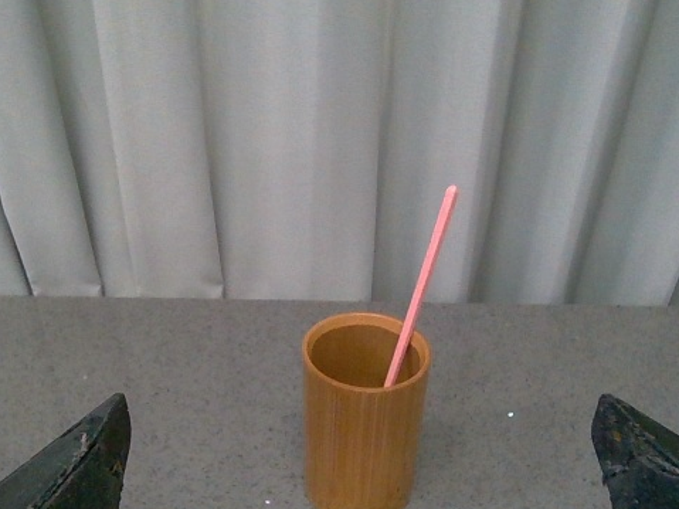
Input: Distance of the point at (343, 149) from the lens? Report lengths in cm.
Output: 56.5cm
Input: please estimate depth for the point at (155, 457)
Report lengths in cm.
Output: 43.6cm
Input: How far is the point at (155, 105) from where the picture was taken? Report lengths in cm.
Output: 52.6cm
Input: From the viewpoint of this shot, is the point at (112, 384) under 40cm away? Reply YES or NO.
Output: NO
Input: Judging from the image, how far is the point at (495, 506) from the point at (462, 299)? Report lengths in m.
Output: 0.291m
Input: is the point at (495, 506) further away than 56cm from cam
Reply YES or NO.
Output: NO
